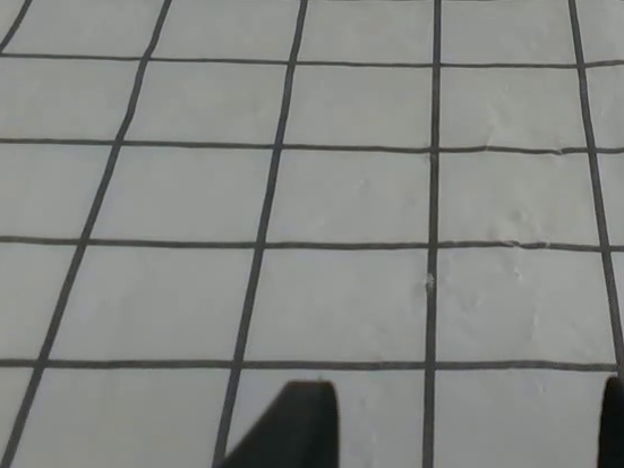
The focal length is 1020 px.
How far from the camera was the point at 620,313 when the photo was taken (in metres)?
0.277

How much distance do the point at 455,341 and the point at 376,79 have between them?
0.116 meters

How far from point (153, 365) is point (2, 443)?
0.130 feet

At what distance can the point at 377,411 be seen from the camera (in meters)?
0.262

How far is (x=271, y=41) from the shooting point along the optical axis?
0.372 meters

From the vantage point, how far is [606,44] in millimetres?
359

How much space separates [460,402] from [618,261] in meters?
0.068

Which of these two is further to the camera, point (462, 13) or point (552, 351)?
point (462, 13)

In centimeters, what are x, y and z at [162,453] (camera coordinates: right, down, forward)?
(-3.6, 5.4, 26.0)

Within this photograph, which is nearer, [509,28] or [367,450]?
[367,450]

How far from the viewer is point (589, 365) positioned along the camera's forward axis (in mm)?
265

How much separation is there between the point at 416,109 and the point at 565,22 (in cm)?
7.6

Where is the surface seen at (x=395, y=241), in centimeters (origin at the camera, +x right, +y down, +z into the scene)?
(2.5, 0.2, 30.0)

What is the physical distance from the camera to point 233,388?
0.272 meters

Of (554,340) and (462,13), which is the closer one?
(554,340)

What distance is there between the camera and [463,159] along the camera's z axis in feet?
1.059

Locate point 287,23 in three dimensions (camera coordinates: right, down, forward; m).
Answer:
(-0.009, -0.078, 0.380)

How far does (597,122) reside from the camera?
0.330 metres

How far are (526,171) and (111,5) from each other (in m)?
0.174

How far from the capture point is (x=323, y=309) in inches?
11.19

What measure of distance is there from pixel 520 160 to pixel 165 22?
0.146 metres
